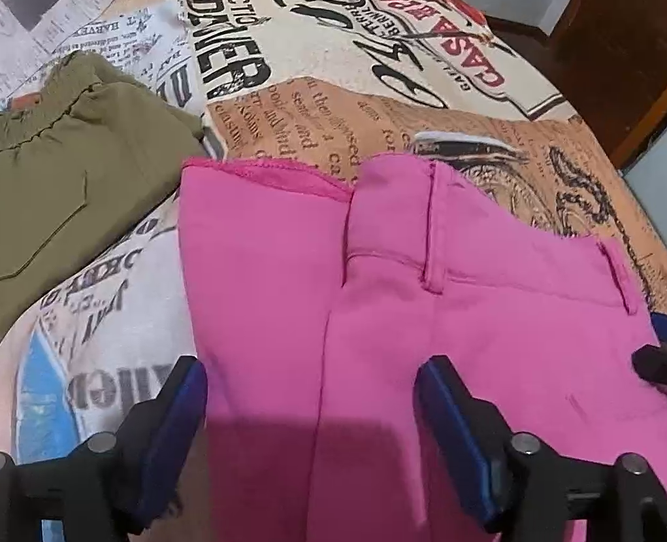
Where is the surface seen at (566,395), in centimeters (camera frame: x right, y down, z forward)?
(9.1, 4.9, 13.2)

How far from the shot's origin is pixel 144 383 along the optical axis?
0.385 ft

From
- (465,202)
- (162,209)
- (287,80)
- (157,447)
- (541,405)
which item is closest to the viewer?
(157,447)

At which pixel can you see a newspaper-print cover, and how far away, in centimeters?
(313,37), 26.7 centimeters

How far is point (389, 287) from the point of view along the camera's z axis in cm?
12.8

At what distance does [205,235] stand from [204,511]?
90 mm

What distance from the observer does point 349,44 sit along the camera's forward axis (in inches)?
10.84

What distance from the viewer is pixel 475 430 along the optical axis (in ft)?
0.258

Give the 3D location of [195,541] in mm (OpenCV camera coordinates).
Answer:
(-39, 80, 93)

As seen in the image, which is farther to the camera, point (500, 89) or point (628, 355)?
point (500, 89)

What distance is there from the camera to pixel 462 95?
1.012ft

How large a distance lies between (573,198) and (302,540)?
0.301 metres

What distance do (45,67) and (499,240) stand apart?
0.396m

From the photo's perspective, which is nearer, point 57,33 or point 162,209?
point 162,209

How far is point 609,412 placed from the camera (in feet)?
0.446

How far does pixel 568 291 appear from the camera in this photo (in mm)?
166

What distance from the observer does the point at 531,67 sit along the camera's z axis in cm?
36.8

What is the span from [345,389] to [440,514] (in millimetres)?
45
